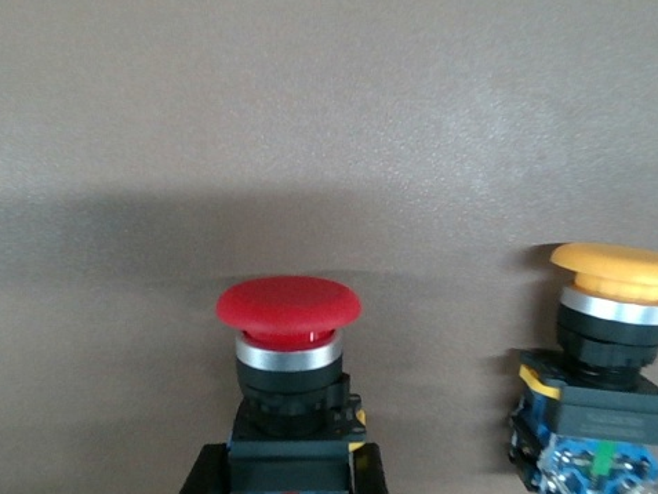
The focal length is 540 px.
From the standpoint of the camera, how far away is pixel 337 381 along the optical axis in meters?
0.145

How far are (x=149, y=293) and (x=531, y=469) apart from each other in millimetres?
131

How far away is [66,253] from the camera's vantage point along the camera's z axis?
171 millimetres

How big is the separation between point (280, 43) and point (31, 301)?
0.377 ft

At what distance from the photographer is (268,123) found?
0.167 m

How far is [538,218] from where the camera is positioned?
169 millimetres

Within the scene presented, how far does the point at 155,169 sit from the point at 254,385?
0.248 feet

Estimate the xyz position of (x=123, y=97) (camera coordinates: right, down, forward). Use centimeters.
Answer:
(-6.3, -4.6, 16.6)

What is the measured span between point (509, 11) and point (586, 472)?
138 millimetres

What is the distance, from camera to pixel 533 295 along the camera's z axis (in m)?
0.172

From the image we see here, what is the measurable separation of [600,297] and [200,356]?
12.3 cm

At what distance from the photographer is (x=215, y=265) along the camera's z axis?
0.171 metres

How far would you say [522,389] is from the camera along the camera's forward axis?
17.5 cm

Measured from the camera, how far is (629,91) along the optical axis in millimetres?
166

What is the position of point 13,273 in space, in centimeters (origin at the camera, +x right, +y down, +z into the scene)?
(-10.3, 0.9, 17.1)

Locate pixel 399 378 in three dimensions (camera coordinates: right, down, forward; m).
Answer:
(0.023, 0.044, 0.175)

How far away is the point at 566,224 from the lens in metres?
0.170

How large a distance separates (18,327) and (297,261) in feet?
0.312
